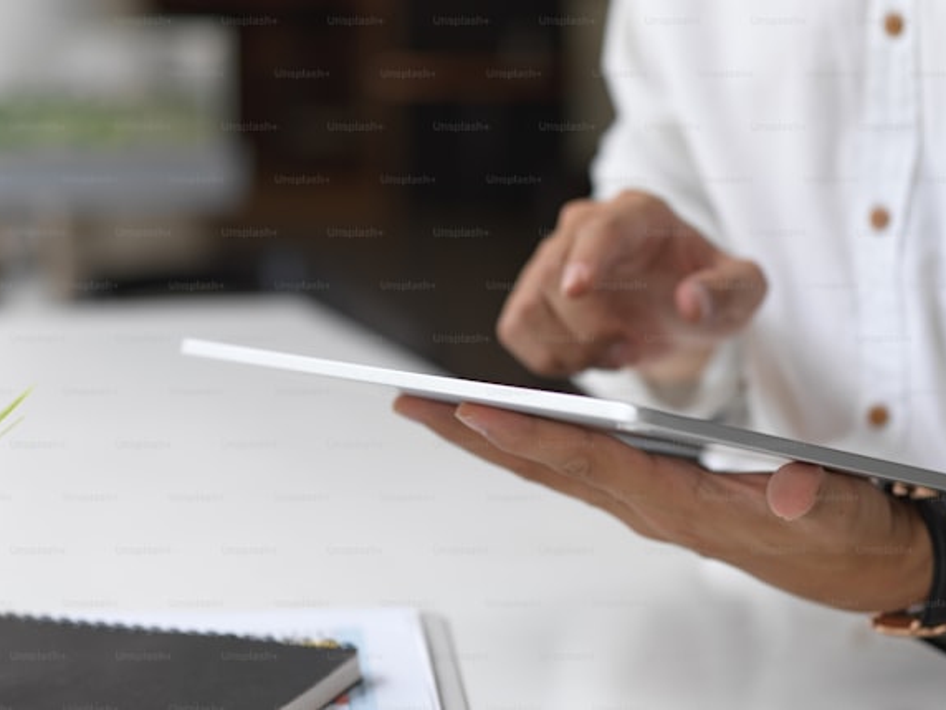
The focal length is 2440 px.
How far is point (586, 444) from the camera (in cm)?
77.9
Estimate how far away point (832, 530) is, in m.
0.82
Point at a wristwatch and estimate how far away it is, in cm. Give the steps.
Location: (941, 568)
Endpoints: (926, 636), (943, 494)
Size in pixels = √((943 - 926)² + (636 - 494)²) = 143 px
True size ≈ 5.1 cm
Distance = focal length · true size / size in pixels = 2440 · 5.1 / 143 = 87.0 cm
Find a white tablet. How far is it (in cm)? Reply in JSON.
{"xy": [611, 417], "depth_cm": 68.0}
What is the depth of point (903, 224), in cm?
109.1
